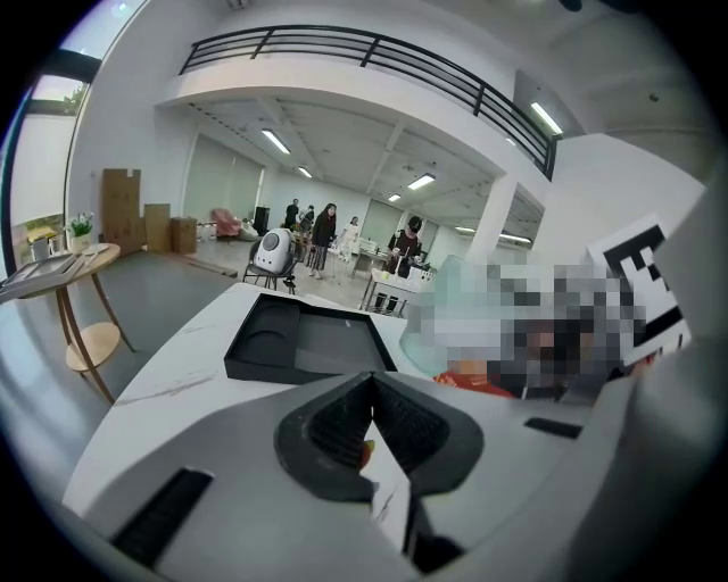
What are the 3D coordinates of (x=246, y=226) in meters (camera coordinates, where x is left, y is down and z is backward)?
(3.531, -1.900, -4.342)

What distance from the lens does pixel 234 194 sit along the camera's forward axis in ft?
12.650

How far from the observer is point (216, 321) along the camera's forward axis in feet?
0.985

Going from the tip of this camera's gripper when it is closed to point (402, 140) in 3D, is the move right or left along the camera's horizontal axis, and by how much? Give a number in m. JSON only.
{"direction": "right", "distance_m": 0.591}

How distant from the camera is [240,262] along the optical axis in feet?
9.744

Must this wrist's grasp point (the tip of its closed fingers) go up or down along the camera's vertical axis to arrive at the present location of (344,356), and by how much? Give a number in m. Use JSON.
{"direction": "down", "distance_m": 0.087}

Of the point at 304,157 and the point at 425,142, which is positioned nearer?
the point at 425,142

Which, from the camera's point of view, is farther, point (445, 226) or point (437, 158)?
point (445, 226)

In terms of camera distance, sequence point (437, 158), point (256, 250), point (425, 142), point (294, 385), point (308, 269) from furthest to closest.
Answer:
point (308, 269), point (437, 158), point (425, 142), point (256, 250), point (294, 385)

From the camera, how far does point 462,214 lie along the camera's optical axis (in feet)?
14.803

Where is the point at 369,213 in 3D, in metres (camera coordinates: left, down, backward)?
(-0.123, -2.404, -5.050)

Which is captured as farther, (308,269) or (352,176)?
(352,176)

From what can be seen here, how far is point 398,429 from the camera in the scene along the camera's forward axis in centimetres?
7.8

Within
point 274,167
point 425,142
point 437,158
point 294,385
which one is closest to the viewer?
point 294,385

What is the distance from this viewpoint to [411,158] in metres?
2.733

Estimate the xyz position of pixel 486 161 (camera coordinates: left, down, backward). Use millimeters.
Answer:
(-1524, -1623, -1591)

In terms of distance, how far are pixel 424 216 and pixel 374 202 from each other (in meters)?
1.595

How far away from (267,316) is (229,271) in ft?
9.110

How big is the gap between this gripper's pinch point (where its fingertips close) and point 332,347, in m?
0.278

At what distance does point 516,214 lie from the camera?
2.963m

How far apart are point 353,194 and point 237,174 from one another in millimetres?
3486

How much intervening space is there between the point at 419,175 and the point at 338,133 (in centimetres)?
199.9

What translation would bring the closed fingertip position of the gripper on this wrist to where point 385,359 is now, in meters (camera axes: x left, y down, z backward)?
(-0.036, 0.101, -0.254)

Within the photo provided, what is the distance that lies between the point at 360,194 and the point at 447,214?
2765 millimetres

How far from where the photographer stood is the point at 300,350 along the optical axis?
323mm

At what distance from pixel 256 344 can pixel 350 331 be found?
0.231 metres

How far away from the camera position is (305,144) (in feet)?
10.388
